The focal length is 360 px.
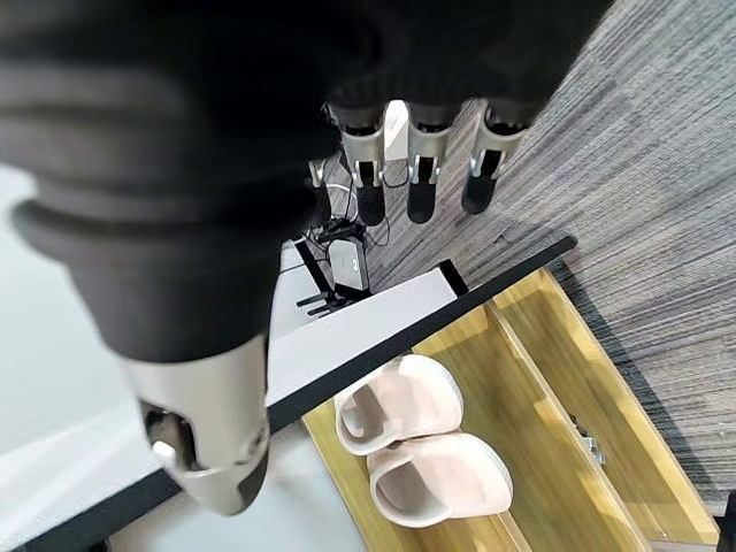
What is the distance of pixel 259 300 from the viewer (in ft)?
0.202

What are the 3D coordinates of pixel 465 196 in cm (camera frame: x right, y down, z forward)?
(6.6, -5.7, 20.7)

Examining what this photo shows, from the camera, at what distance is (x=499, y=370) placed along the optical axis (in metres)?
0.554

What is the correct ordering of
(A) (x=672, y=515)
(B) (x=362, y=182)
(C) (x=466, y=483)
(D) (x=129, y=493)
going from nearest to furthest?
(B) (x=362, y=182) → (D) (x=129, y=493) → (C) (x=466, y=483) → (A) (x=672, y=515)

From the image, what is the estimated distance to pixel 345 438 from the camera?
46.6 centimetres

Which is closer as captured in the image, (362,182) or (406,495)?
(362,182)

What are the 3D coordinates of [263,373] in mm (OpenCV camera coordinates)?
(-18, 16, 75)

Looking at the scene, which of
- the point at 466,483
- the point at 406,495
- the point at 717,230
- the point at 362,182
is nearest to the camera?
the point at 362,182

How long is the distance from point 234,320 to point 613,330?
0.801 metres

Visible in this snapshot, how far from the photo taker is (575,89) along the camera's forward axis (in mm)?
593

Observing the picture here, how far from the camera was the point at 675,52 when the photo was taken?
0.484 meters

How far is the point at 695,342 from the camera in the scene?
0.582 metres

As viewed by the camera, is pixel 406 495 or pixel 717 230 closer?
pixel 406 495

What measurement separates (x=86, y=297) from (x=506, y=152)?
0.161 metres

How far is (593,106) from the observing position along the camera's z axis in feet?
1.910

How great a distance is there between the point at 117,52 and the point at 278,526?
605 millimetres

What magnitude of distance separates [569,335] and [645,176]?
27.7cm

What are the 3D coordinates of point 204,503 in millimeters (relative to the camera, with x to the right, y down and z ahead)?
(-35, 50, 87)

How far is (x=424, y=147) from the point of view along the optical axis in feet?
0.548

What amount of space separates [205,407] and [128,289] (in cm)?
2.7

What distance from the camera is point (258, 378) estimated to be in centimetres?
7.1

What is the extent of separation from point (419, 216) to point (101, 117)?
0.190 m
